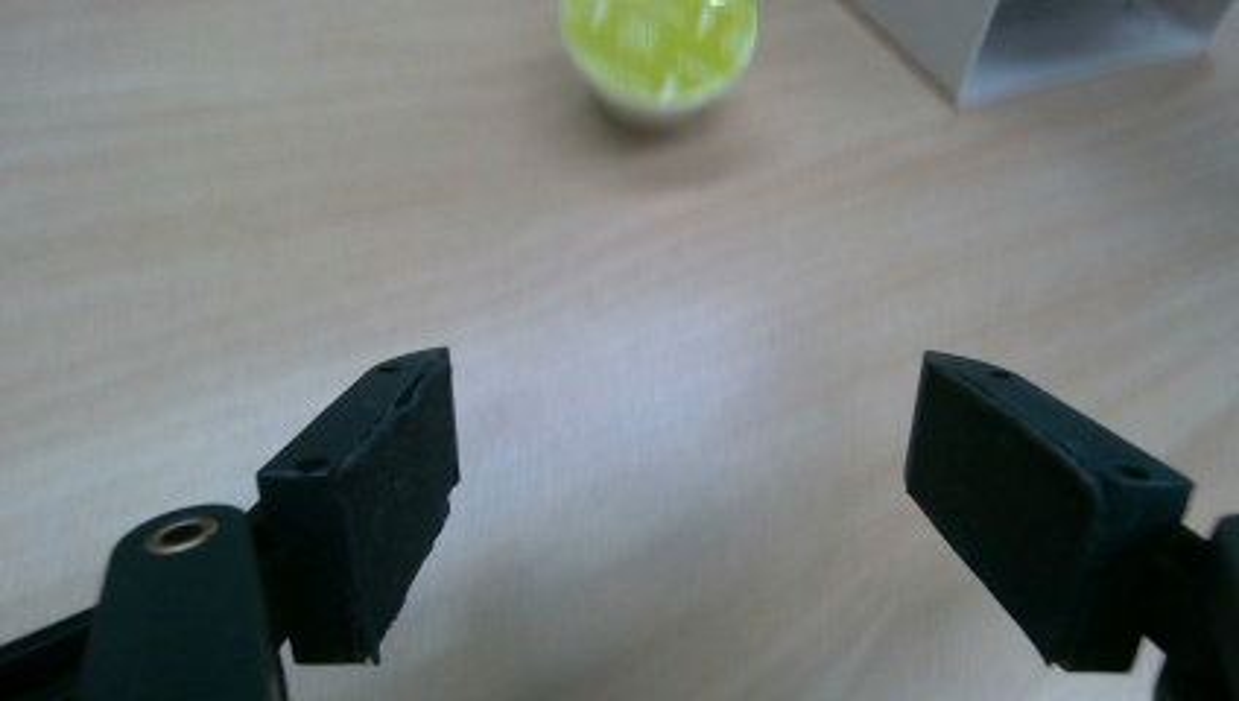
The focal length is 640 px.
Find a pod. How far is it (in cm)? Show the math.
Location: (658, 51)
Edges: (574, 65), (746, 65)
Apparent size = 746 - 574 = 172 px
Physical size: about 4.5 cm
Distance from the camera = focal length * physical size / apparent size = 640 * 4.5 / 172 = 16.7 cm
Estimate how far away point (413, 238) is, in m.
0.163
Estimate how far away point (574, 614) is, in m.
0.118
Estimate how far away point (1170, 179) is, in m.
0.209
